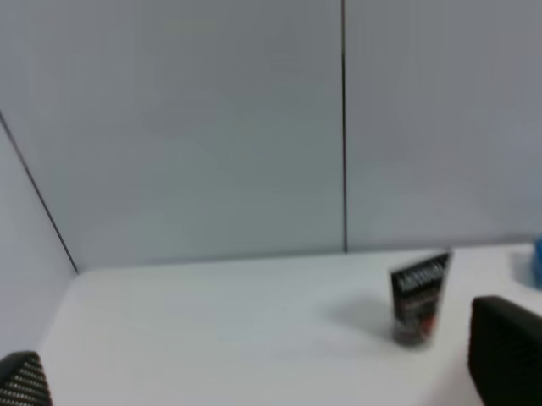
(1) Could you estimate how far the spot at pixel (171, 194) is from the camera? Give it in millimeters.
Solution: The spot at pixel (171, 194) lies at roughly 728mm from the camera.
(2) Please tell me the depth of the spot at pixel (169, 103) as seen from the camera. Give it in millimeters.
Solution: The spot at pixel (169, 103) is at a depth of 642mm.
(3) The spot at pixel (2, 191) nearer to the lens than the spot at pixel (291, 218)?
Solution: Yep.
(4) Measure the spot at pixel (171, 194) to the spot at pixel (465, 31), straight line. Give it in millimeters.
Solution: Taking depth into account, the spot at pixel (171, 194) and the spot at pixel (465, 31) are 429mm apart.
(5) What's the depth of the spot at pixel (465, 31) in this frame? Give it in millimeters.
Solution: In camera coordinates, the spot at pixel (465, 31) has a depth of 587mm.
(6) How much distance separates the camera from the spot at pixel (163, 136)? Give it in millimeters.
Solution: Along the camera's viewing axis, the spot at pixel (163, 136) is 670mm out.
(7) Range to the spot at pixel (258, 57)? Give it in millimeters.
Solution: The distance between the lens and the spot at pixel (258, 57) is 605mm.
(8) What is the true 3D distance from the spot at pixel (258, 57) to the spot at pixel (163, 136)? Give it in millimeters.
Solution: The estimated distance from the spot at pixel (163, 136) to the spot at pixel (258, 57) is 165mm.
